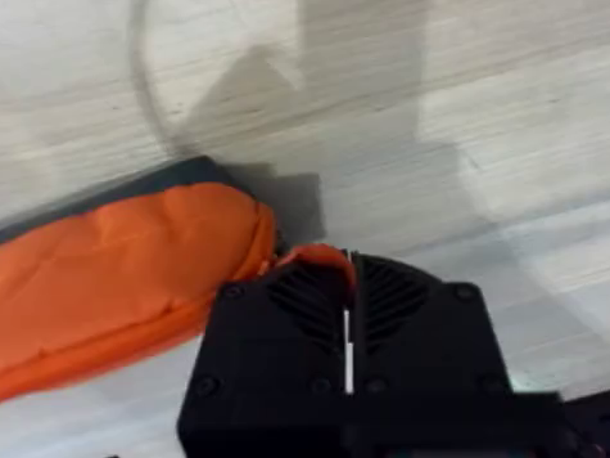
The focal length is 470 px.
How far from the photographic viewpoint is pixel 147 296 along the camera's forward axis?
19.2 cm

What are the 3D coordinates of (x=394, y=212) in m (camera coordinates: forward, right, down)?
(0.263, 0.051, -0.009)

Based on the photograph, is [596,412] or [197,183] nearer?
[197,183]

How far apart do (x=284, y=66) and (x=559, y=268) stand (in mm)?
207

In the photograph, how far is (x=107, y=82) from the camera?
22.8cm

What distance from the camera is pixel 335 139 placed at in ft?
0.799

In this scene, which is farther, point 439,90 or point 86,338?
point 439,90

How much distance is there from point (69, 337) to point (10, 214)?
10.5 centimetres

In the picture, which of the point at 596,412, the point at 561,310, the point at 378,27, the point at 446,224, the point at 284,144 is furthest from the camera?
the point at 596,412

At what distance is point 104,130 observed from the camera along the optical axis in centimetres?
23.7

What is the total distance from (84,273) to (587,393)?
1.119 feet

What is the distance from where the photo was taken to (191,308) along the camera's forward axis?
0.194m

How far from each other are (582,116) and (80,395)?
1.113 feet

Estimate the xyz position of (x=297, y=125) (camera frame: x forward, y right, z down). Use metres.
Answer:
(0.239, -0.004, -0.053)

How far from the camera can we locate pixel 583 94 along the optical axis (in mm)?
238

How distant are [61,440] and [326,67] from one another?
0.289 m

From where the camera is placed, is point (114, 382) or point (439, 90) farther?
point (114, 382)

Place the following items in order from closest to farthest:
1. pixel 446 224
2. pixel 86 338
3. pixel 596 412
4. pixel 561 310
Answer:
pixel 86 338 → pixel 446 224 → pixel 561 310 → pixel 596 412

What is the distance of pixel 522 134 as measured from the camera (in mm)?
246

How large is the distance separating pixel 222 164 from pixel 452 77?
126 mm

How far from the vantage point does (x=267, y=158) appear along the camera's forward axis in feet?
0.809

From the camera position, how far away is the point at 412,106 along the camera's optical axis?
0.779 ft

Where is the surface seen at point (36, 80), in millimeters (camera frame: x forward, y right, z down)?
(226, -123, -68)
